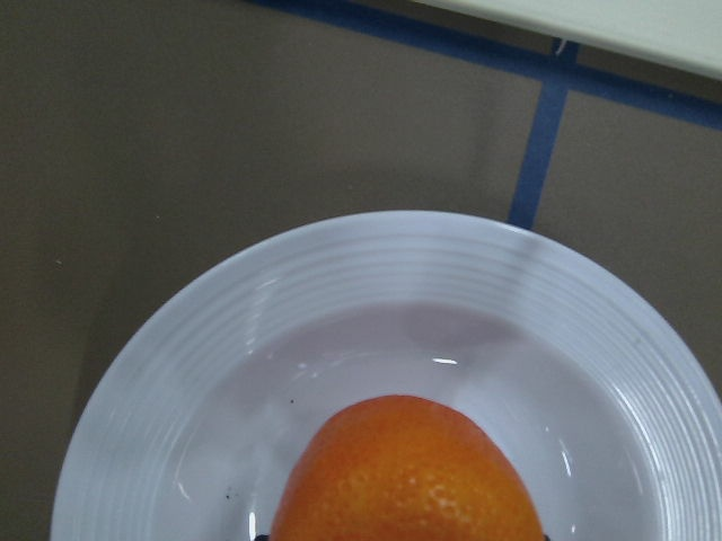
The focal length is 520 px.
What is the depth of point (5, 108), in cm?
19.0
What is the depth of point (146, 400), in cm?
16.0
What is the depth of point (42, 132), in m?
0.190
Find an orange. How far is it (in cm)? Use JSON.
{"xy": [399, 468], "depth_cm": 13.0}
